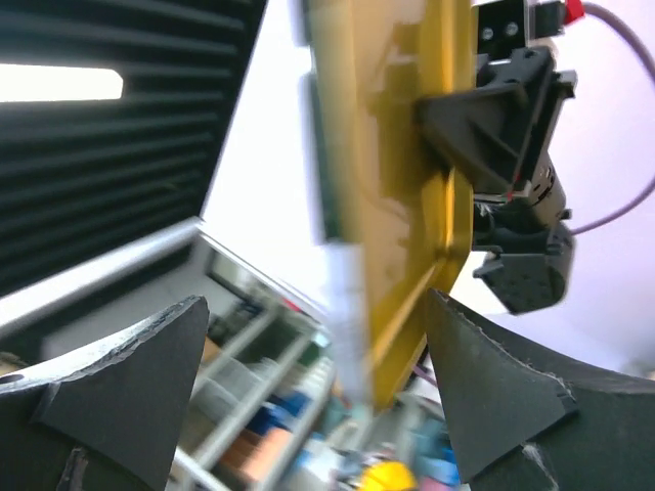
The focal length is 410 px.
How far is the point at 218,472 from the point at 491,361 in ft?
8.615

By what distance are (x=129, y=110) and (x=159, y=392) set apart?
256.7 cm

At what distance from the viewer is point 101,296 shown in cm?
295.6

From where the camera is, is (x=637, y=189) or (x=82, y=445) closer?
(x=82, y=445)

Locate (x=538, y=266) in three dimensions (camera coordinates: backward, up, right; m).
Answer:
(-0.337, -0.015, 0.176)

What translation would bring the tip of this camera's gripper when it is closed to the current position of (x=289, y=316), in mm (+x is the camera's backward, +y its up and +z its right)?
(-3097, -525, -317)

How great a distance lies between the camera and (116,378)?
85 millimetres

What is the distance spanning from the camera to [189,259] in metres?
3.604

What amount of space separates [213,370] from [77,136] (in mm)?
1544

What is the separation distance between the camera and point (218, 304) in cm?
339.6

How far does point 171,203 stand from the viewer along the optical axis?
3084 mm

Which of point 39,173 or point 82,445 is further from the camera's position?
point 39,173

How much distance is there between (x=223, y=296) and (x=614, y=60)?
3.268 m

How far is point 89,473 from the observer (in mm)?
76

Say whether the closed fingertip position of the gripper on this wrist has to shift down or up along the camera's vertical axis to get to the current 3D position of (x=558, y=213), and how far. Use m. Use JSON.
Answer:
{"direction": "up", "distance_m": 0.048}

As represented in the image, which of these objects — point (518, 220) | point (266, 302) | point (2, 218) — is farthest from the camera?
point (266, 302)

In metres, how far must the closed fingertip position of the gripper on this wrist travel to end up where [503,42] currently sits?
0.257

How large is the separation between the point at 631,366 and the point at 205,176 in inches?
118.38

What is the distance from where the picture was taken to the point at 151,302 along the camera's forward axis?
10.311 feet

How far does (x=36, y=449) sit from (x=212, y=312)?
3342mm

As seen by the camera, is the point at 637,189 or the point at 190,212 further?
the point at 190,212

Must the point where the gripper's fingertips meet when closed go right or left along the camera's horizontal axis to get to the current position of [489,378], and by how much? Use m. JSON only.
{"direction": "right", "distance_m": 0.041}

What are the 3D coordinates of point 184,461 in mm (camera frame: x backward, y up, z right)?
(-2077, -1106, -750)

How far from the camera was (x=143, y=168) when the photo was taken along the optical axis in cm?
262.6

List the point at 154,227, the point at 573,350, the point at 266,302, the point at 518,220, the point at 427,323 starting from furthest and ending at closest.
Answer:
the point at 266,302 → the point at 154,227 → the point at 573,350 → the point at 518,220 → the point at 427,323

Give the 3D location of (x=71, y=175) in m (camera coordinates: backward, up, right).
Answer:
(-2.266, 0.415, -1.462)

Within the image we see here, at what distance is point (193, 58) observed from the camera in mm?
2356
